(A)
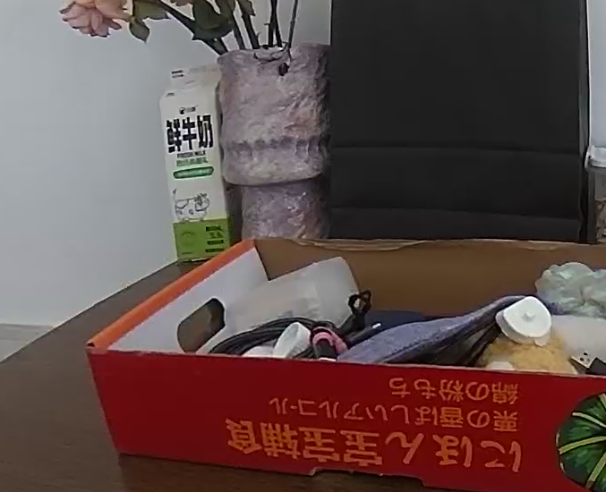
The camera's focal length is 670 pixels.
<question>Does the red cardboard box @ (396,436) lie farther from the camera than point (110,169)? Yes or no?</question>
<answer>No</answer>
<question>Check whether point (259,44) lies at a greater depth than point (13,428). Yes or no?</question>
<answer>Yes</answer>
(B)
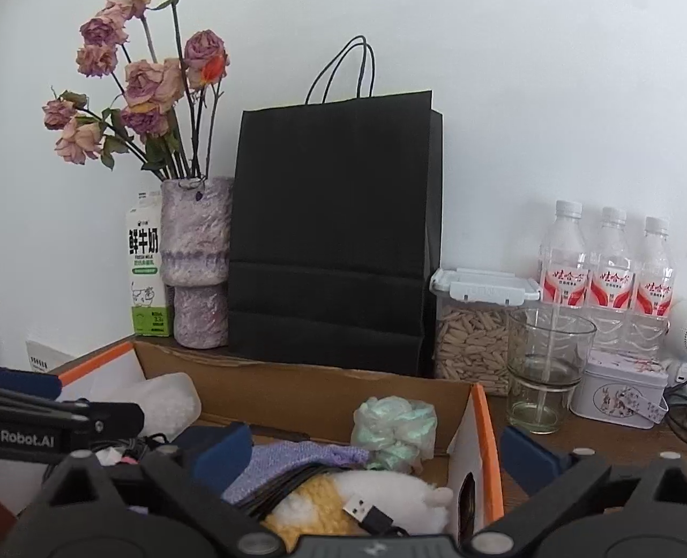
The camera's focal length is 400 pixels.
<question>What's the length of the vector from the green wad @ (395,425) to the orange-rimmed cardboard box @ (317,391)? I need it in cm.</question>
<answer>8.1 cm</answer>
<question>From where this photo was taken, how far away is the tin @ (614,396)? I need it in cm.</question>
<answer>33.2 cm</answer>
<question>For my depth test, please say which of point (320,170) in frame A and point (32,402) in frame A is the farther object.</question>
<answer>Point (320,170) in frame A</answer>
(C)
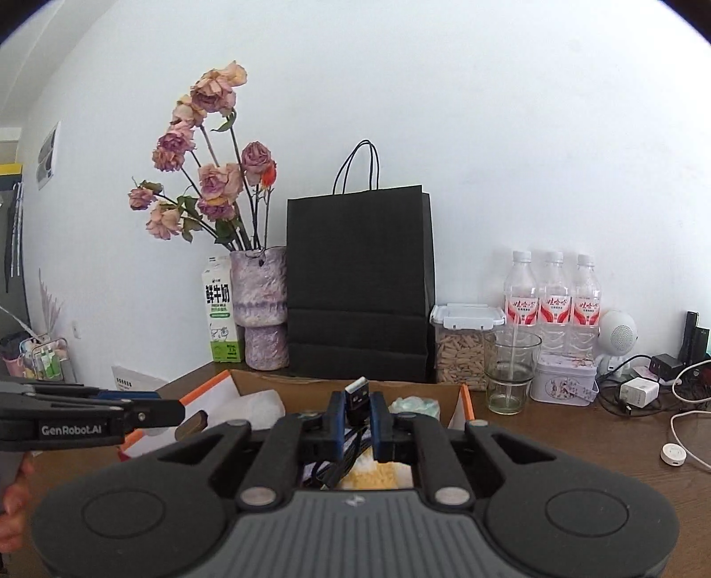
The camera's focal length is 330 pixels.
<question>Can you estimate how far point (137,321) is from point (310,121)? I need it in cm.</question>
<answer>85.8 cm</answer>
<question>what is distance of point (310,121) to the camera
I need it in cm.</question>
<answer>61.2 cm</answer>
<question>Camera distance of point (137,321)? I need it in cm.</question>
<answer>95.8 cm</answer>
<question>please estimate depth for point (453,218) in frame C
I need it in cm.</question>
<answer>57.1 cm</answer>
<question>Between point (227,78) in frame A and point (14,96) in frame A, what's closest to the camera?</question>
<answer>Point (227,78) in frame A</answer>
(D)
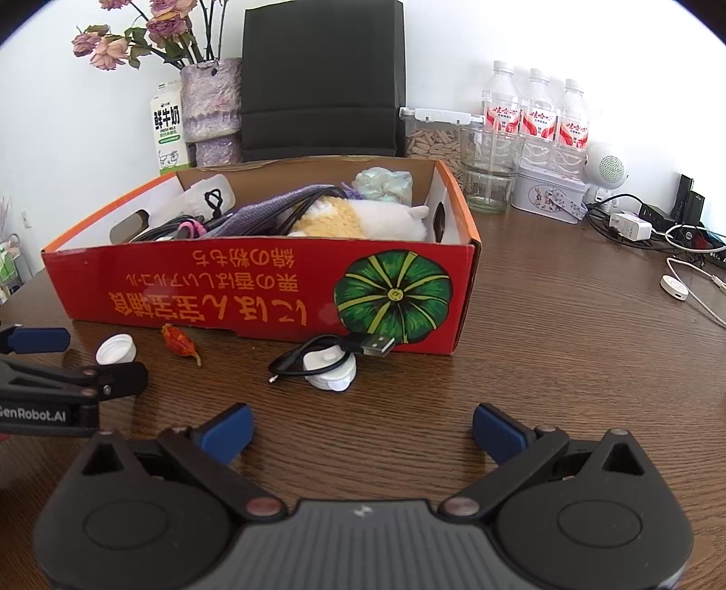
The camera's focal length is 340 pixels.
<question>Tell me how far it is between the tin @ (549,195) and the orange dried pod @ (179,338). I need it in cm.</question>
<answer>47.2 cm</answer>
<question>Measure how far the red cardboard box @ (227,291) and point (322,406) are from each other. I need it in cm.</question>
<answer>8.3 cm</answer>
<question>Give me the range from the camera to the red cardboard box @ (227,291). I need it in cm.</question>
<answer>17.9 cm</answer>
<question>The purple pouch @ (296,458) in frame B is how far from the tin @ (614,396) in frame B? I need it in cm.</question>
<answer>33.8 cm</answer>
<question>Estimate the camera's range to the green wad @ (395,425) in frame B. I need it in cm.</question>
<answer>25.8 cm</answer>
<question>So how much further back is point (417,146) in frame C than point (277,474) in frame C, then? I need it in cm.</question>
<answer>49.4 cm</answer>
